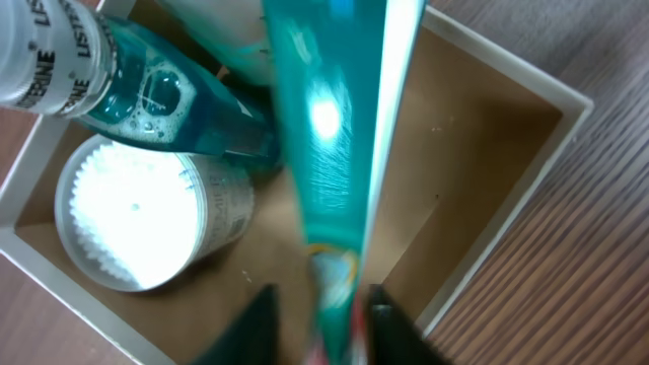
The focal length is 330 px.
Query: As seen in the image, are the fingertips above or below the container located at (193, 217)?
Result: below
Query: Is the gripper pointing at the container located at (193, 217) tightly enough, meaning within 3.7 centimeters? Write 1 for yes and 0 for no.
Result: 0
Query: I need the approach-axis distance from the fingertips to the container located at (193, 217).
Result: 6.7 centimeters
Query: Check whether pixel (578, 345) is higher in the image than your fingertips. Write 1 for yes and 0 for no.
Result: 0
